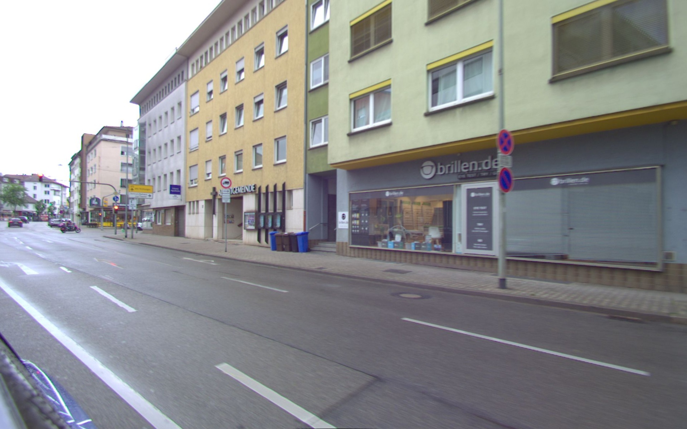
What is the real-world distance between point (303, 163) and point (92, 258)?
10.1m

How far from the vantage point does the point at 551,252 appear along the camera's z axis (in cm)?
951

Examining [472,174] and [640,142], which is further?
[472,174]

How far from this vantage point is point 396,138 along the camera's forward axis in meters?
12.2

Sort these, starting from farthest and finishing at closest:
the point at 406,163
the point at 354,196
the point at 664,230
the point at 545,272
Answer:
the point at 354,196
the point at 406,163
the point at 545,272
the point at 664,230

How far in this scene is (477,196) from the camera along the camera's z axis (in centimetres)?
1098

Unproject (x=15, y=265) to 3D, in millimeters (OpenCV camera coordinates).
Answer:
(-10774, 1682, 11934)

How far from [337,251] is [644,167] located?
1076 centimetres

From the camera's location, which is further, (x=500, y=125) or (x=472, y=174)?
(x=472, y=174)

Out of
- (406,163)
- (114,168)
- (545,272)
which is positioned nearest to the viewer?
(545,272)

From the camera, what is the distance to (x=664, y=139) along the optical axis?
309 inches

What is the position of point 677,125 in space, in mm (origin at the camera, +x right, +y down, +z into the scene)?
(7334, -1838, 7711)

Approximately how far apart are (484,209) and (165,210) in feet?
105

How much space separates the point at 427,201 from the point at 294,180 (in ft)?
24.5

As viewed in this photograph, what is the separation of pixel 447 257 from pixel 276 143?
1203 cm

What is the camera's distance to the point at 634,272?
819 centimetres

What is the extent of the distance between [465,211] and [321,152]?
782 centimetres

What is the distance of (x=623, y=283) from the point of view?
8.33 m

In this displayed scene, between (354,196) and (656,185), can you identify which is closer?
(656,185)

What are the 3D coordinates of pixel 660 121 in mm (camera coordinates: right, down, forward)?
(7149, -1970, 7909)

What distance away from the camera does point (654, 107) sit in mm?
7302

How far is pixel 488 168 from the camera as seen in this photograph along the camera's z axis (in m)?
10.7

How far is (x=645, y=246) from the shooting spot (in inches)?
317
